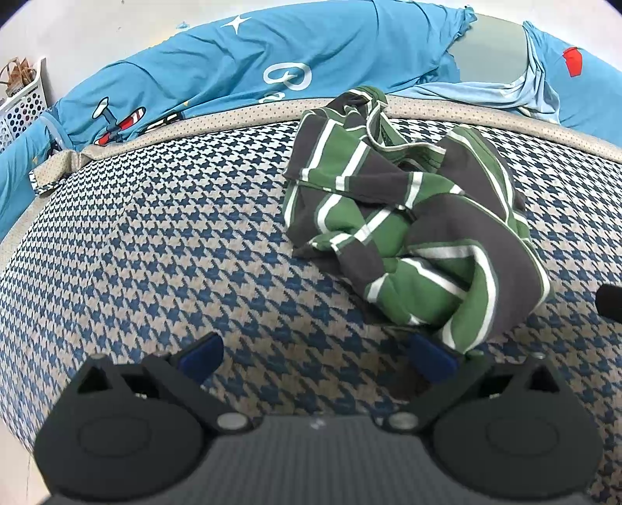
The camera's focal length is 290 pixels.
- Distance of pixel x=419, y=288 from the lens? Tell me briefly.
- The estimated depth of pixel x=419, y=288 from the camera is 5.6 inches.
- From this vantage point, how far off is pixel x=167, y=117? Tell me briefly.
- In this image, the depth of pixel x=167, y=117 is roughly 15.5 inches.
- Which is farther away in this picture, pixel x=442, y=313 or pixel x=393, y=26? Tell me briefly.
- Between pixel x=442, y=313 and pixel x=393, y=26, the one lying at greater depth is pixel x=393, y=26.
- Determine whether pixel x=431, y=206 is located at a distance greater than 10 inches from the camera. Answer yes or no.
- No.
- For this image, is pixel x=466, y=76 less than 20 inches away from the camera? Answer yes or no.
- Yes.
